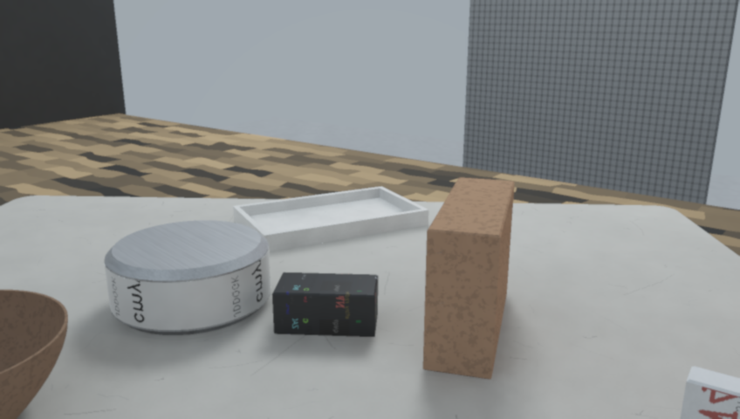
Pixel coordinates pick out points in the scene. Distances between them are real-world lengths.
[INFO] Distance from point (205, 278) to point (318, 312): 57mm
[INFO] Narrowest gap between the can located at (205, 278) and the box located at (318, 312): 10mm
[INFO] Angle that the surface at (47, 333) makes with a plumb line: 28°
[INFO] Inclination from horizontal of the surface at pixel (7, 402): 61°
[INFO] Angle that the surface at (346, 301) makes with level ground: 90°
